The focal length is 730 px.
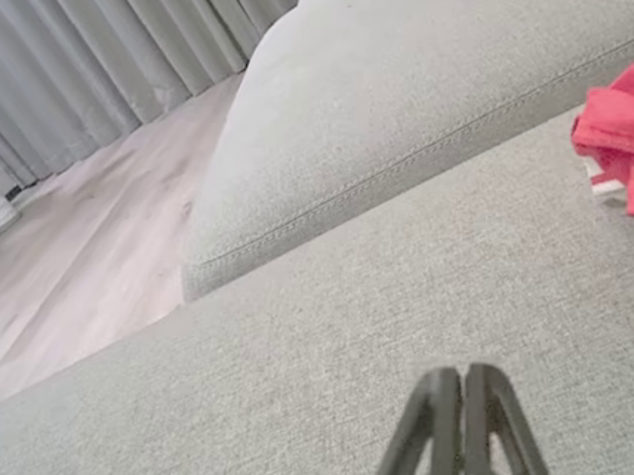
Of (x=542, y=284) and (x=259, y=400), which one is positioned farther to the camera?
(x=259, y=400)

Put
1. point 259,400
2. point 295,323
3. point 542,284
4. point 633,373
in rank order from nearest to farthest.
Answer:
1. point 633,373
2. point 542,284
3. point 259,400
4. point 295,323

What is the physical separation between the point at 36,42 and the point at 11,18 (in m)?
0.138

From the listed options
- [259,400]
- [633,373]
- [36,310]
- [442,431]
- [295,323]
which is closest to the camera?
[442,431]

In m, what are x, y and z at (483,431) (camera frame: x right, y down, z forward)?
(0.020, 0.023, 0.084)

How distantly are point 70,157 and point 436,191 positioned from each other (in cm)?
393.8

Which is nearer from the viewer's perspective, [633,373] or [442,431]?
[442,431]

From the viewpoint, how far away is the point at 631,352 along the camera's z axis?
0.196 m

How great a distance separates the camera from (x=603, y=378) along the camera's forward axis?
193 millimetres

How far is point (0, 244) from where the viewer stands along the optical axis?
3.196m

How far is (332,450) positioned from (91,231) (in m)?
2.462

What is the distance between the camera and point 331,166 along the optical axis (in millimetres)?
624

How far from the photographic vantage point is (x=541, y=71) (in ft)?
1.874

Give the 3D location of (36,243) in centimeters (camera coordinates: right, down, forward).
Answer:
(-99.8, 3.5, 287.9)

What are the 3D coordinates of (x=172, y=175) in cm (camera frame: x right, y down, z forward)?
(-47.8, -20.3, 266.5)

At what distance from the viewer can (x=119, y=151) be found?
3678 millimetres

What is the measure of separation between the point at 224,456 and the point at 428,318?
8.9cm

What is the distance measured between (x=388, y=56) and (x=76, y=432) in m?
0.485

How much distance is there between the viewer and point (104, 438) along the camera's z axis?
330mm

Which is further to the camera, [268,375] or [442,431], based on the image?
[268,375]

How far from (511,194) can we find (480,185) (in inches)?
1.35

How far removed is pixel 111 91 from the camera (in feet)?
12.904

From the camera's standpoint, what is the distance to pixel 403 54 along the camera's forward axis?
2.315ft
